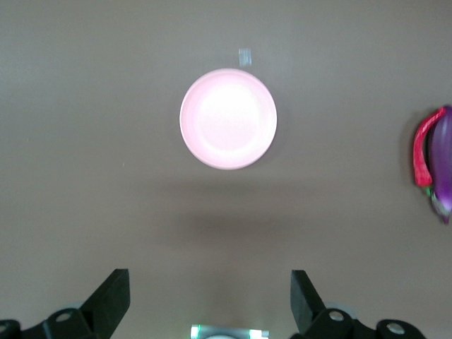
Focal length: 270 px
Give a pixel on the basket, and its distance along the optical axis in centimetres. no basket visible
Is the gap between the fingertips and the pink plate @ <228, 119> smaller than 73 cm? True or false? true
